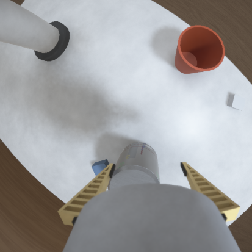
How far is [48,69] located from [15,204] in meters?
0.540

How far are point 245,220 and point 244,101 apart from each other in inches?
63.13

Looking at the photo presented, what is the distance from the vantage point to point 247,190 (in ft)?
0.897

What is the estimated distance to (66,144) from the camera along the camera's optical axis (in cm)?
32.1

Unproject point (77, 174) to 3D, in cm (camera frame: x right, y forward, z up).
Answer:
(-11.6, 33.1, -11.0)

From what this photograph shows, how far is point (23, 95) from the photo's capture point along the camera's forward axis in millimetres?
319

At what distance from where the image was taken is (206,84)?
251 mm

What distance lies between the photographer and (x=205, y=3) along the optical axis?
73.2 centimetres

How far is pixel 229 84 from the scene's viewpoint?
0.241 metres

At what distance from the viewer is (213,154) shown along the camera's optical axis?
10.73 inches

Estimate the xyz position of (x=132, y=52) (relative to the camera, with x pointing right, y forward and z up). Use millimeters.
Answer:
(7, 263, 138)

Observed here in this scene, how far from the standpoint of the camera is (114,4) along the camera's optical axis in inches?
9.78

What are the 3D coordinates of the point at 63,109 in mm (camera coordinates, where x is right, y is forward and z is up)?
(-135, 306, 34)

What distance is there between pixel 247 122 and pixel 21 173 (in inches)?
34.57

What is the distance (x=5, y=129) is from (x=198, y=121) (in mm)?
502

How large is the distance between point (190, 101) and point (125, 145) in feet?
0.498

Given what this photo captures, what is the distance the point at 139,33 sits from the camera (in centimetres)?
25.4
